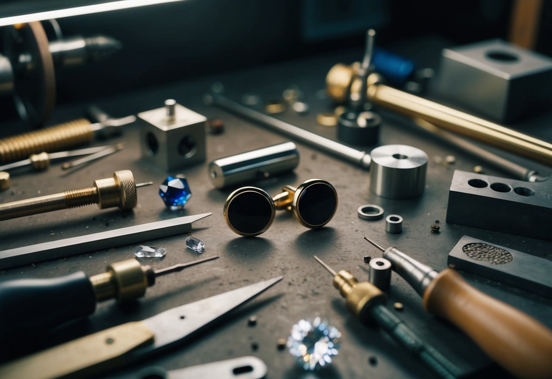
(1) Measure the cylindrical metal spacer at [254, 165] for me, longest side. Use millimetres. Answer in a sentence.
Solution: Lengthwise, the cylindrical metal spacer at [254, 165] comes in at around 35 mm.
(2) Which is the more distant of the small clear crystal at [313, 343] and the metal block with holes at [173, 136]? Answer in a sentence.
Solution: Depth comparison of the small clear crystal at [313, 343] and the metal block with holes at [173, 136]: the farther is the metal block with holes.
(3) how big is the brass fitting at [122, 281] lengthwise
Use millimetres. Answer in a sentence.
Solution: Tip to tip, the brass fitting at [122, 281] measures about 18 mm.
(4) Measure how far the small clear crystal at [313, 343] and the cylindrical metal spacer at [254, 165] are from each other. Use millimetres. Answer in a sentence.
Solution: The distance of the small clear crystal at [313, 343] from the cylindrical metal spacer at [254, 165] is about 103 mm.
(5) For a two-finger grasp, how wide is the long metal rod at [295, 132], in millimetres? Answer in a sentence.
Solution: The long metal rod at [295, 132] has a width of 5 mm.
